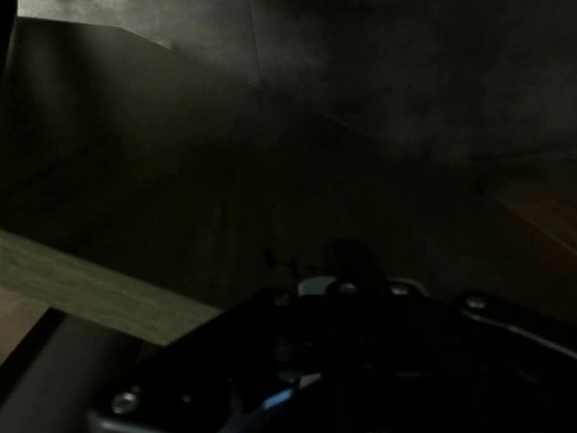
### How far apart, point to point, are point x=523, y=36 and point x=245, y=62, in millimetres?
524

### Given point x=13, y=318 and point x=368, y=51, return the one farther from the camera.
point x=368, y=51

### How far is point x=19, y=342 from where the picture was taken, in millimetres?
544

### Estimate the distance between the camera and point x=285, y=80. [millimetres]
920

### Need depth of point x=245, y=62 from the camera. [millimetres]
906

### Is point x=336, y=68 more than 1300 mm from where the picture was taken? True or false?
false

### Point x=368, y=51 from point x=336, y=68, distance, in millimetres?
67

